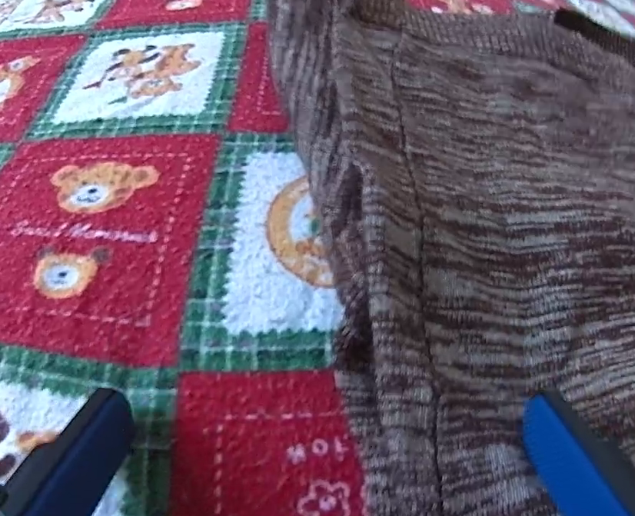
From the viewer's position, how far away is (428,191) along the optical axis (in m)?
0.140

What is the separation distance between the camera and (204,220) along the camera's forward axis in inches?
5.80

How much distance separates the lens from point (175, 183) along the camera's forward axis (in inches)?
6.16

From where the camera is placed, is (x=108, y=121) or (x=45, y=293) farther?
(x=108, y=121)

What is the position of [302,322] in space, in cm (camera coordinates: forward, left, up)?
(12.8, 0.4, -1.8)

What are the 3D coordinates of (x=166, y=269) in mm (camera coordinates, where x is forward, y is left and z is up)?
(134, 45, -3)

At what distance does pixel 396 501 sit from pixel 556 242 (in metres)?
0.099

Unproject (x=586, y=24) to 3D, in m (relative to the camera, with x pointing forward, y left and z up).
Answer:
(0.250, -0.180, 0.157)

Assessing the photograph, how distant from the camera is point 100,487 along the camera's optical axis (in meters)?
0.083

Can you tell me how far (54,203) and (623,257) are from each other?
0.674 ft

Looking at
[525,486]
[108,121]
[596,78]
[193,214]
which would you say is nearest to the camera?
[525,486]

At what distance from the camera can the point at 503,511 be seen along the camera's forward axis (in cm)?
9.5

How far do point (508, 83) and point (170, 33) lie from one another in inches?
6.96

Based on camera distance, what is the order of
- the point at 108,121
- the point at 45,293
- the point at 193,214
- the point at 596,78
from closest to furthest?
the point at 45,293 < the point at 193,214 < the point at 108,121 < the point at 596,78

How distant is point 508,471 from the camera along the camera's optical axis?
0.102 meters

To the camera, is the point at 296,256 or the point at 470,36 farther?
the point at 470,36

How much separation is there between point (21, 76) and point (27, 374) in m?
0.172

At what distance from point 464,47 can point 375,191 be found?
0.459 ft

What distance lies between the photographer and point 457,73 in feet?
0.660

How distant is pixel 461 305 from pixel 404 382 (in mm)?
31

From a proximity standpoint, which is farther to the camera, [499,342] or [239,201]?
[239,201]

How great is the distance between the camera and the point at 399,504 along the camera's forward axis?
96 mm

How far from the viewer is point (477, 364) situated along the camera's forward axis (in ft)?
0.396
